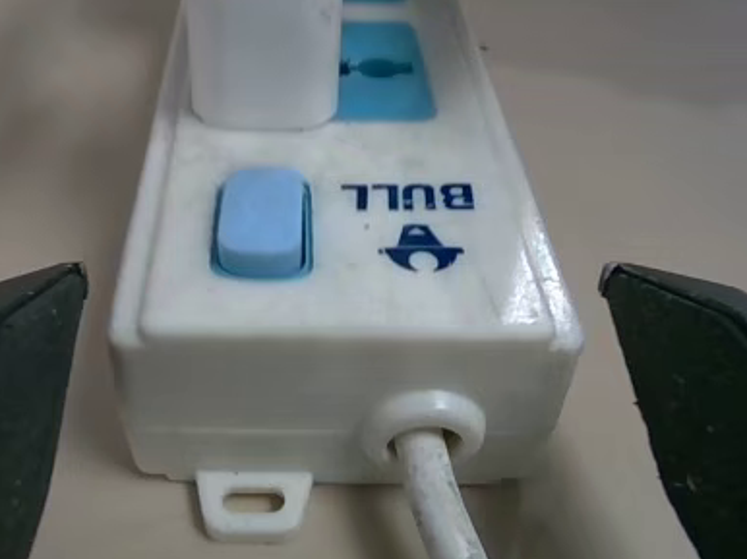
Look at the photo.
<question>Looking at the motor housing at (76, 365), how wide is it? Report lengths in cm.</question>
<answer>not in the image</answer>
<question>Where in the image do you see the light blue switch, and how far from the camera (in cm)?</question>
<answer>(260, 223), 10.3 cm</answer>
